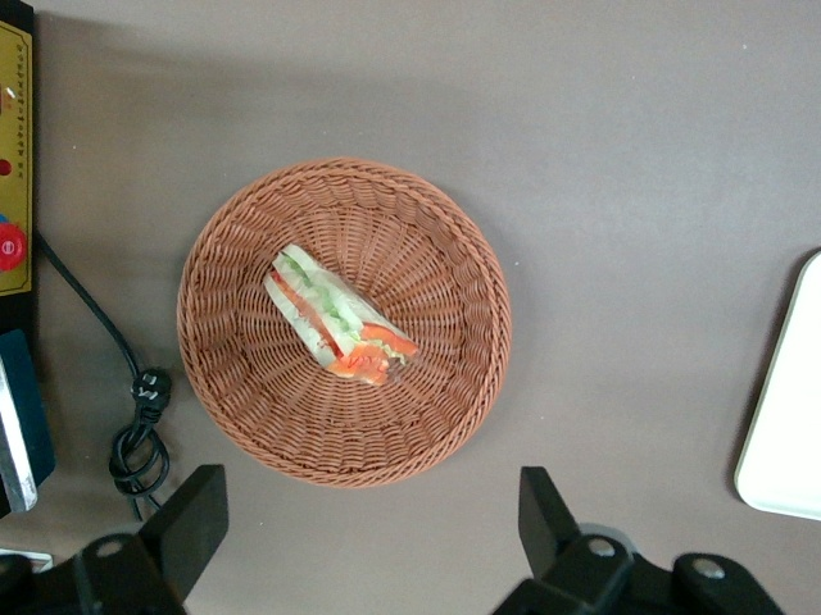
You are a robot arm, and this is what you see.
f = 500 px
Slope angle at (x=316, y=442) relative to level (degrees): 58
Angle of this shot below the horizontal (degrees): 79
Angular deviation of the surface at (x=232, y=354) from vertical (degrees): 32
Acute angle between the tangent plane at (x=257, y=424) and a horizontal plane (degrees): 58
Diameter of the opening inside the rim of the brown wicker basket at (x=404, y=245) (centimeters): 27.5
